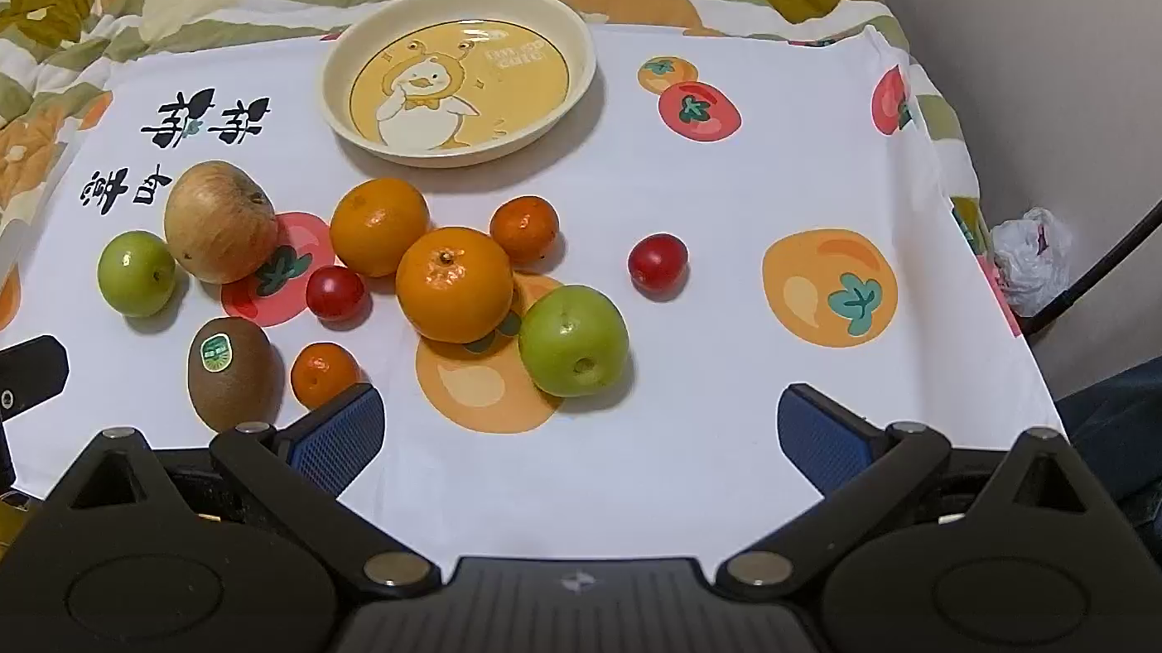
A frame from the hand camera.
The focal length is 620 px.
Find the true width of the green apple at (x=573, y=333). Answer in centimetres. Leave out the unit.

5.1

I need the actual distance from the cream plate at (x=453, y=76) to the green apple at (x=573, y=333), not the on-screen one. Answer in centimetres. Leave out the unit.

24.7

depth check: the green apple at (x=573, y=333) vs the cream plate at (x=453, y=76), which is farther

cream plate

